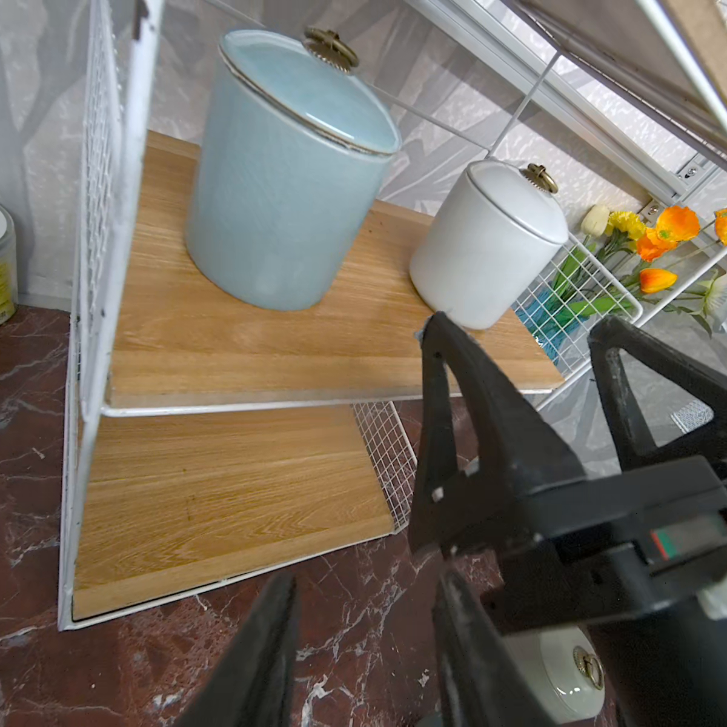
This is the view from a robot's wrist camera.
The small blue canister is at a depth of 14.8 cm.
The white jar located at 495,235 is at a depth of 23.3 cm.
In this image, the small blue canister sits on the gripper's left.
